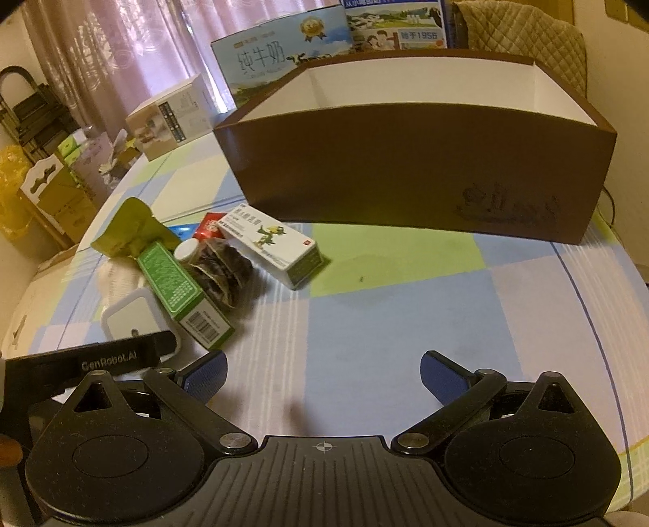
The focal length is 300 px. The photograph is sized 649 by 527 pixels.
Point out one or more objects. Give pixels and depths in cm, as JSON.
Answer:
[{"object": "pink curtains", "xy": [122, 61], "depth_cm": 105.0}, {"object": "checked tablecloth", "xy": [406, 308], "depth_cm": 21.9}, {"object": "brown box", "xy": [426, 170], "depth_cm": 21.4}]

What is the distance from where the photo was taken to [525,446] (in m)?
0.047

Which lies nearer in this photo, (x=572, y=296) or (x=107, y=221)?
(x=572, y=296)

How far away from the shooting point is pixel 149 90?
1229 mm

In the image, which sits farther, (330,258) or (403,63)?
(403,63)

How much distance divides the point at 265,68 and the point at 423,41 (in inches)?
12.78

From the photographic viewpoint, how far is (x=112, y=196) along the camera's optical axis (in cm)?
55.4

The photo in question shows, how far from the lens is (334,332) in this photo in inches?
8.71

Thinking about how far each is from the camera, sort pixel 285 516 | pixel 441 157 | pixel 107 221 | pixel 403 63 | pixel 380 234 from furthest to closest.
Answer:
pixel 107 221
pixel 403 63
pixel 380 234
pixel 441 157
pixel 285 516

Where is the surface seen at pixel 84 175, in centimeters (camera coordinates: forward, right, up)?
(91.8, -98.9, 43.7)

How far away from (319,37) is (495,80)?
359 mm

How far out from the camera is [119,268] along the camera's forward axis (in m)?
0.260

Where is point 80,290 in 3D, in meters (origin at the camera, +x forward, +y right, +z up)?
(0.362, -0.378, -0.014)

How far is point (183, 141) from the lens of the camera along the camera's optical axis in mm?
593

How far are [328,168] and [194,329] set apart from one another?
0.168 metres

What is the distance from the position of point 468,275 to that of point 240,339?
7.46 inches

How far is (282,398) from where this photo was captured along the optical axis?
197 mm

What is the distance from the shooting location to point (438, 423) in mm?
63
